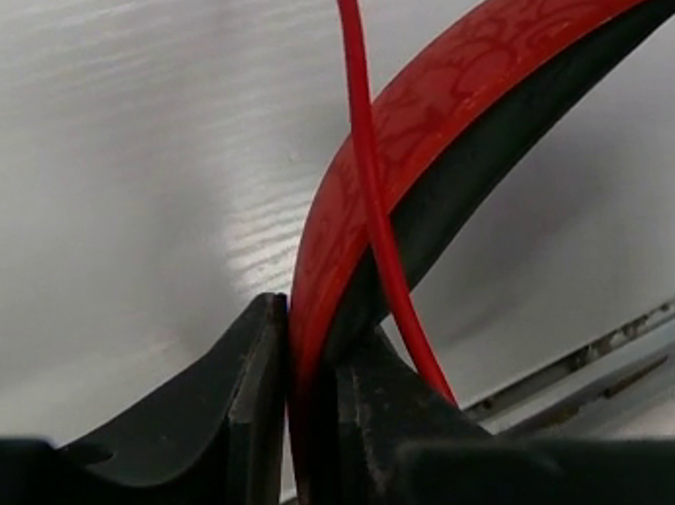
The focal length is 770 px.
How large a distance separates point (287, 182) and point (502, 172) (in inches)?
3.39

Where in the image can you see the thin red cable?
(346, 2)

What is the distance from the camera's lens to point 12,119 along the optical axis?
157mm

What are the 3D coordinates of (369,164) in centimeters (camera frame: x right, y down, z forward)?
(0.5, -1.2, 10.8)

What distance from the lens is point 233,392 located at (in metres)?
0.095

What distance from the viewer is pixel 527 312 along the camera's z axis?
225 mm

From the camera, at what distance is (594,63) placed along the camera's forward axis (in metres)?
0.101

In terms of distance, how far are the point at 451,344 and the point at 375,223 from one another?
4.73 inches

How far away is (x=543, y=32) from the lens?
3.95 inches

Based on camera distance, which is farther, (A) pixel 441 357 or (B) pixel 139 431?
(A) pixel 441 357

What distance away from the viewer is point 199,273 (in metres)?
0.182

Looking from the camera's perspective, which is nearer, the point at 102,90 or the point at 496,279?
the point at 102,90

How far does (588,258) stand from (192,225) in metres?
0.120

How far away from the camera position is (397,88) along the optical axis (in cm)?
11.8

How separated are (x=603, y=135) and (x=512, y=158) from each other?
12.7cm

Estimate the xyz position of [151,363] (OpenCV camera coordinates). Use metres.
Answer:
(-0.044, 0.026, 0.183)

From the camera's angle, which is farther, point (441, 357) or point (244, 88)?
point (441, 357)

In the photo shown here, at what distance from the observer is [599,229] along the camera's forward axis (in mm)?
228
